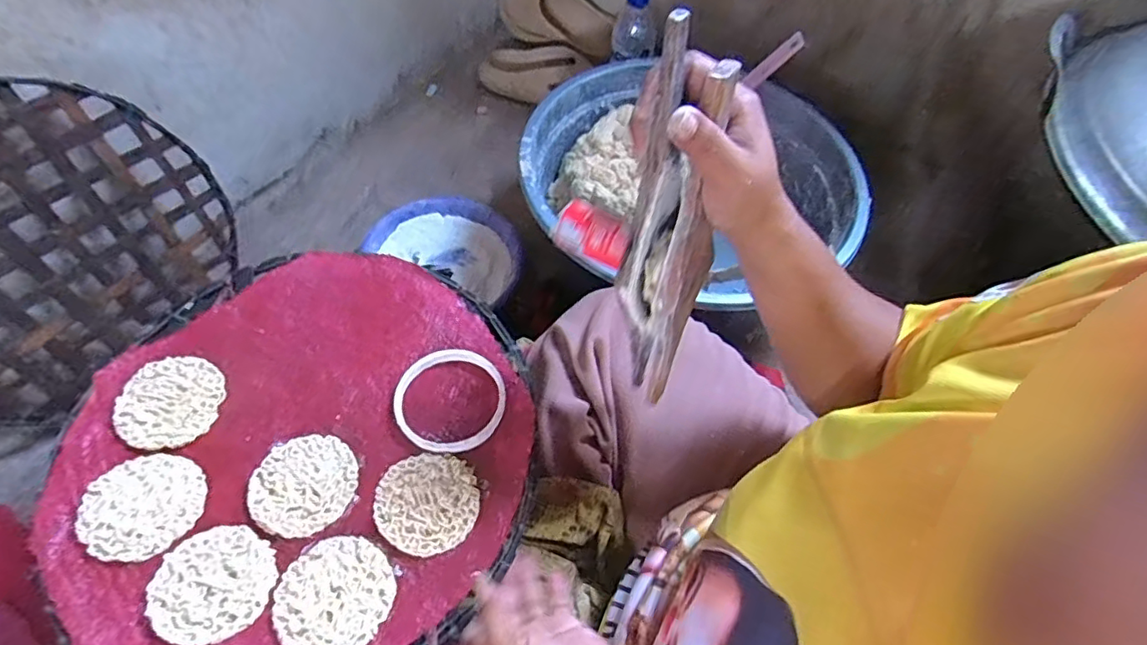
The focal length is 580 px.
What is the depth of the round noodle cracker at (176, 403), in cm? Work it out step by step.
Opposite edges: (114, 399), (225, 399)
True size ≈ 8.9 cm
Apparent size = 225 − 114 = 111 px
Distance from the camera = focal length × true size / apparent size = 580 × 8.9 / 111 = 46.5 cm
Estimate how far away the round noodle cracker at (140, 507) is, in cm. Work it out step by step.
Opposite edges: (77, 508), (204, 508)
True size ≈ 9.3 cm
Apparent size = 204 − 77 = 127 px
Distance from the camera = focal length × true size / apparent size = 580 × 9.3 / 127 = 42.5 cm
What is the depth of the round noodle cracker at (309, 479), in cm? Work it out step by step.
Opposite edges: (247, 484), (358, 484)
True size ≈ 8.3 cm
Apparent size = 358 − 247 = 111 px
Distance from the camera = focal length × true size / apparent size = 580 × 8.3 / 111 = 43.4 cm
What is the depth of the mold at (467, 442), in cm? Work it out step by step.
Opposite edges: (391, 401), (506, 401)
True size ≈ 9.3 cm
Apparent size = 506 − 391 = 115 px
Distance from the camera = focal length × true size / apparent size = 580 × 9.3 / 115 = 46.9 cm
